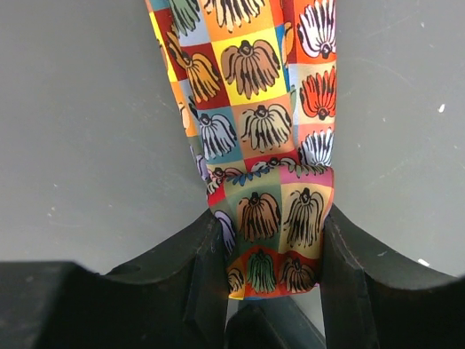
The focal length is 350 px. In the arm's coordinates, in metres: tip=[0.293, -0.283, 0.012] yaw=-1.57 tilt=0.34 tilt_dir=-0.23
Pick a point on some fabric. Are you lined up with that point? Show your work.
Fabric: at (243, 13)
Spot straight below the gripper: (274, 203)
Error right in the picture ≈ -0.009 m
Error up in the picture ≈ 0.079 m
Picture right, in the arm's axes = (cos(yaw), sin(yaw)) = (cos(-1.57), sin(-1.57)) = (0.001, -1.000)
Picture up, in the arm's axes = (-sin(yaw), cos(yaw)) = (1.000, 0.001)
Move = error right × picture right + error up × picture up = -0.009 × (0.001, -1.000) + 0.079 × (1.000, 0.001) = (0.079, 0.009) m
New position = tip + move = (0.293, -0.283) + (0.079, 0.009) = (0.372, -0.274) m
Distance to move = √(0.079² + 0.009²) = 0.080 m
Lined up (within 0.02 m)? 0.080 ≥ 0.02, so no
